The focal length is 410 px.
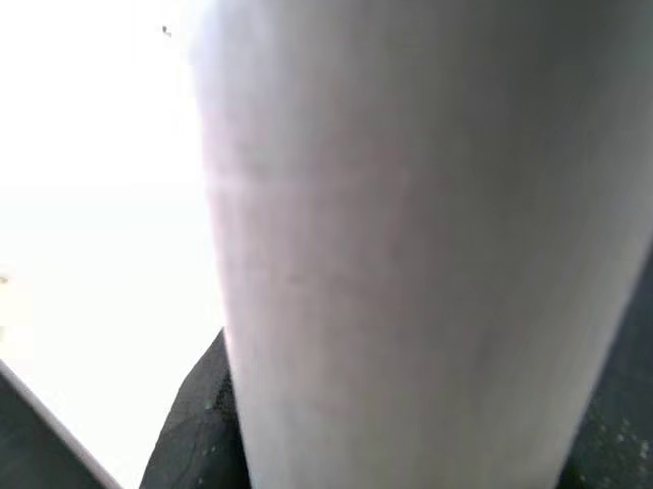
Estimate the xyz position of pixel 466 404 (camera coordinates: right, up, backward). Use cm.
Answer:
(2.1, -2.5, -6.2)

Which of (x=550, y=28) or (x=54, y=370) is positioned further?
(x=54, y=370)

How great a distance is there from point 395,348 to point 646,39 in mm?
49

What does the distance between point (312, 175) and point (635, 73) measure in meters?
0.04

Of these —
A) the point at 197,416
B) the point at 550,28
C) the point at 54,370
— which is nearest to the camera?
the point at 550,28

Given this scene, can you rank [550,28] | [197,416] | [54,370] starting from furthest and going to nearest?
1. [54,370]
2. [197,416]
3. [550,28]

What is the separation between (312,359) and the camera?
6.1cm

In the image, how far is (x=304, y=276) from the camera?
58 mm

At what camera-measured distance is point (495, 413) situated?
0.06 meters

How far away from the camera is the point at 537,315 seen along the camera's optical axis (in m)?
0.06

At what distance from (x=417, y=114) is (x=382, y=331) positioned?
29mm

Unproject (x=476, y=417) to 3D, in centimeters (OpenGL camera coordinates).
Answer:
(2.3, -2.8, -6.4)

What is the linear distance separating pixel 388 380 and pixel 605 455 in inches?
1.35

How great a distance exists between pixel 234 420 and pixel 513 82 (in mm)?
62

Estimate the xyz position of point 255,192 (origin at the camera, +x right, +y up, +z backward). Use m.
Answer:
(-0.010, 0.007, -0.059)

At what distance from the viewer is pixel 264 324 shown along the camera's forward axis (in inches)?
2.51

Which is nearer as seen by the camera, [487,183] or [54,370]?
[487,183]

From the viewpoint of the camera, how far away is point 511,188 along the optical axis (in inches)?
1.95

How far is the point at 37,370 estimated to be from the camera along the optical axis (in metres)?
0.18

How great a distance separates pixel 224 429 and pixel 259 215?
0.111 feet

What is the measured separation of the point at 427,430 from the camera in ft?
0.21

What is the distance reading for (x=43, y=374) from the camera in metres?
0.18
